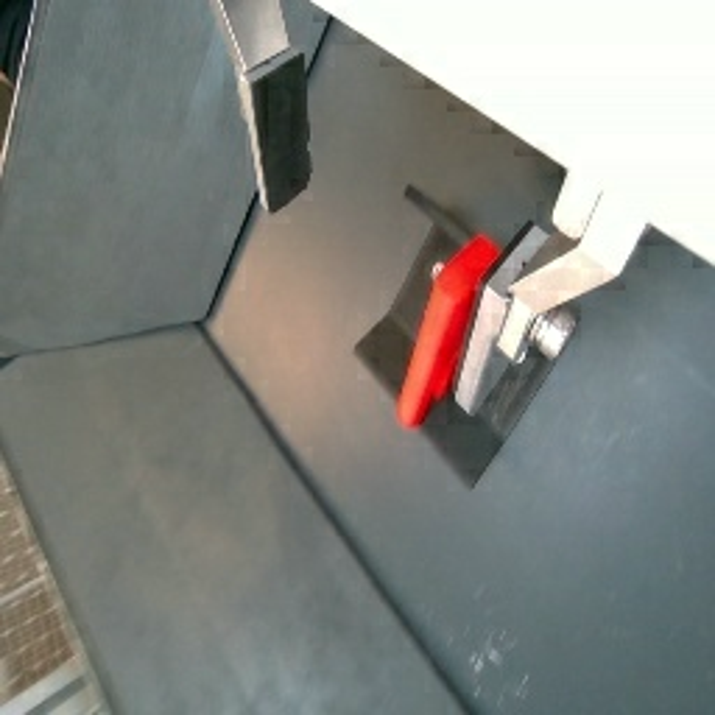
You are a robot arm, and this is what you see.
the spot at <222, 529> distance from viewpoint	40cm
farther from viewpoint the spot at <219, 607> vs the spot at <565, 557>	The spot at <219, 607>
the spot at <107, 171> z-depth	41cm
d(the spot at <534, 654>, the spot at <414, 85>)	35cm
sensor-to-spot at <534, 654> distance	32cm
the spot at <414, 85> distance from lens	35cm
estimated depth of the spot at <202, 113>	40cm
